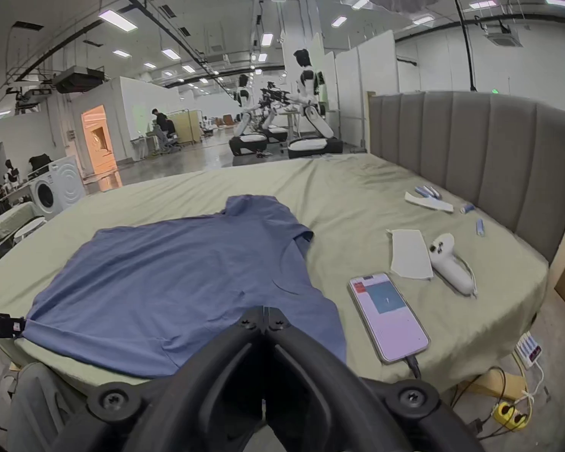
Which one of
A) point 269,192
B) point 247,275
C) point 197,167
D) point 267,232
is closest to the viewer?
point 247,275

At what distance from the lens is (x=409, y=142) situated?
2.664ft

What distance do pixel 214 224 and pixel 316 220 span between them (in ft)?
0.865

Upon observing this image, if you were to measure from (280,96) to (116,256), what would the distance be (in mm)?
2475

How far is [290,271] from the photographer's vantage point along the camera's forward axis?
35.9 cm

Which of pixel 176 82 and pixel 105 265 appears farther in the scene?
pixel 176 82

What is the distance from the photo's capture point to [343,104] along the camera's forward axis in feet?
12.176

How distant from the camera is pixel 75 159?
1985mm

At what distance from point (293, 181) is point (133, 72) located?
9.446 m

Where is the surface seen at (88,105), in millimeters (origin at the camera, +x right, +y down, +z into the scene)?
(-6679, -4214, 4675)

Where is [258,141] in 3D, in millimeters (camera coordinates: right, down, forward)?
(-423, -1584, 3834)

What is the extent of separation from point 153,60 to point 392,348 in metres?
9.697

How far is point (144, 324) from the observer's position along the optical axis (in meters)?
0.268

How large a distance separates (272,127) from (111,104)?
5652mm

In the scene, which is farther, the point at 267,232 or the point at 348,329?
the point at 267,232

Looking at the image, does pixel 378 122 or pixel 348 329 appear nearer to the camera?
pixel 348 329

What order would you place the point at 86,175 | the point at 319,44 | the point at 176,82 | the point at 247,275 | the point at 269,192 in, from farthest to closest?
the point at 176,82 → the point at 86,175 → the point at 319,44 → the point at 269,192 → the point at 247,275

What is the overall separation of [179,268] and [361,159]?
3.382 ft

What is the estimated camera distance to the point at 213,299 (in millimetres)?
320

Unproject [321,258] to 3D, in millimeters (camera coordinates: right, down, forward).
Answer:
(75, 61, 406)

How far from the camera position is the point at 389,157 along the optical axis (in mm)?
1004

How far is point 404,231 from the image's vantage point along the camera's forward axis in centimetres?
44.6

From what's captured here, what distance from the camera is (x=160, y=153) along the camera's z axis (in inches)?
248.34
